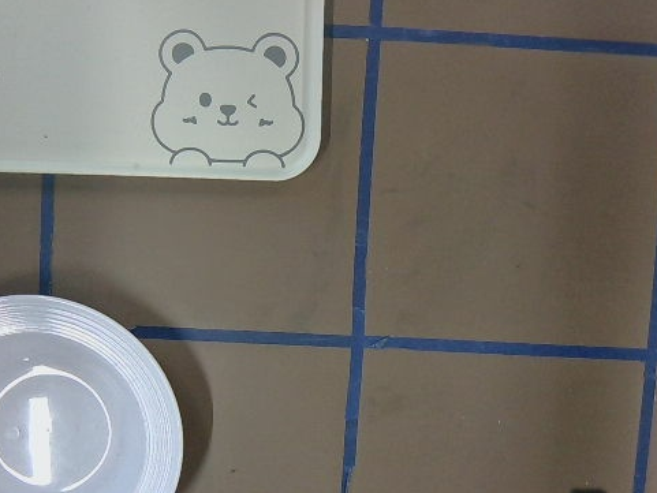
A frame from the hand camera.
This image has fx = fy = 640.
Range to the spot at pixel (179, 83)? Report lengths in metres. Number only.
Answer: 0.49
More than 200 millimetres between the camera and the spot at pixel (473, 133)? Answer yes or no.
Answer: Yes.
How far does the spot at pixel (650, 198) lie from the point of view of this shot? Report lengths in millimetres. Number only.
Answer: 506
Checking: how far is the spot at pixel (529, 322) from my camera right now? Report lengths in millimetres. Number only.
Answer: 507
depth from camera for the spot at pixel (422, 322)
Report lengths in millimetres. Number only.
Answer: 505
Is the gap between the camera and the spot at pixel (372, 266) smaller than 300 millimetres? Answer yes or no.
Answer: No.
